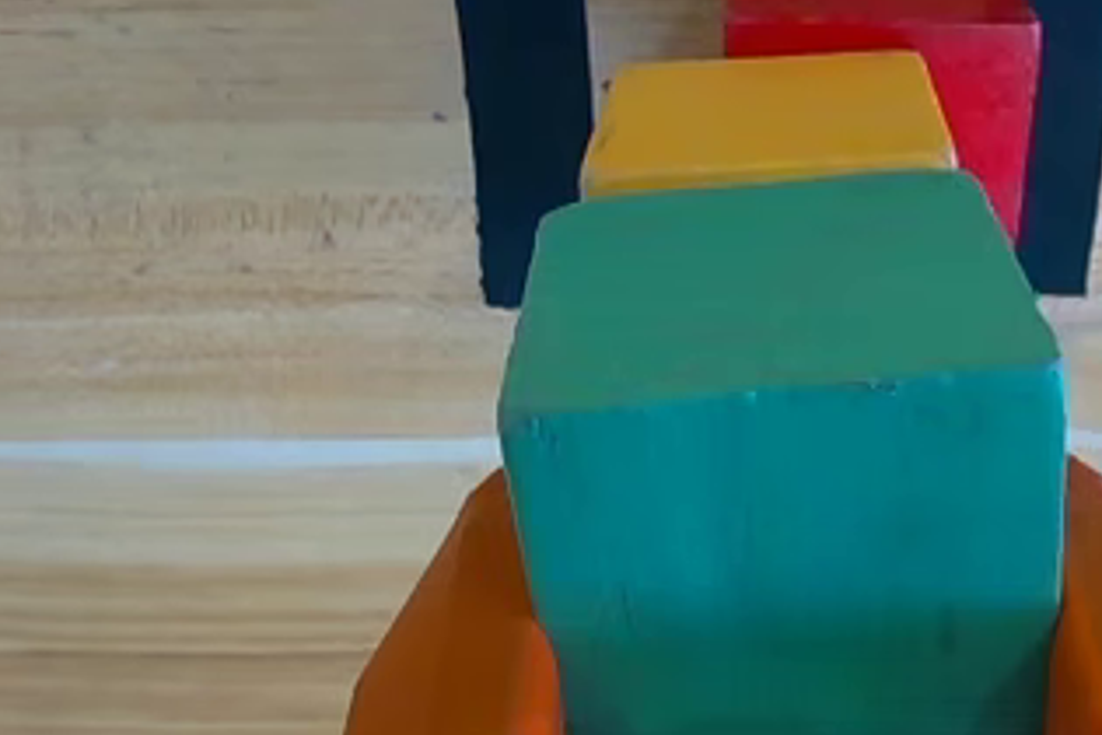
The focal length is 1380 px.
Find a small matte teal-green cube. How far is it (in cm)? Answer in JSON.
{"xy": [788, 481], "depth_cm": 10.5}
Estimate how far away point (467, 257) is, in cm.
23.3
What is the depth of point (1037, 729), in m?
0.117
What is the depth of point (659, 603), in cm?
11.0
